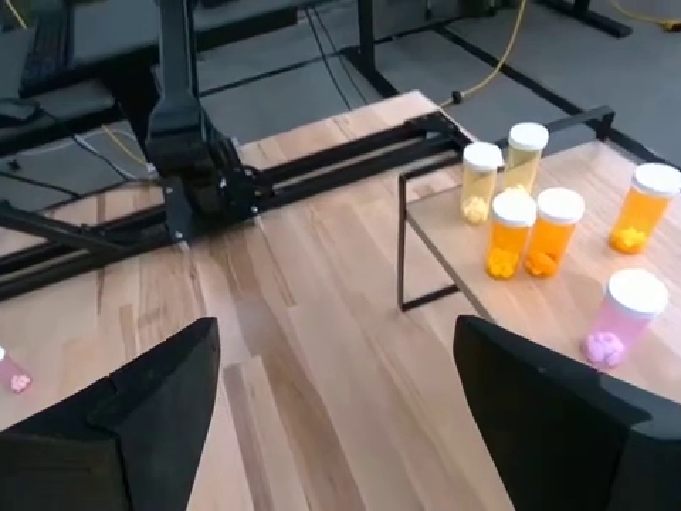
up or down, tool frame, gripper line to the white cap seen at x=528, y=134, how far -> 20 millimetres up
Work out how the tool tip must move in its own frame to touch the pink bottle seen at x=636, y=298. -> 163 millimetres to the right, then 48 millimetres down, then 118 millimetres forward
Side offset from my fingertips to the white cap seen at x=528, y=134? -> 162 millimetres to the right
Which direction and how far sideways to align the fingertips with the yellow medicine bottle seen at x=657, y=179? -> 217 millimetres to the right
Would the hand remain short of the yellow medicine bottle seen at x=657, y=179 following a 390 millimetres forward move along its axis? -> no
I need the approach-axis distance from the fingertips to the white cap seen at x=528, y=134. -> approx. 263 millimetres
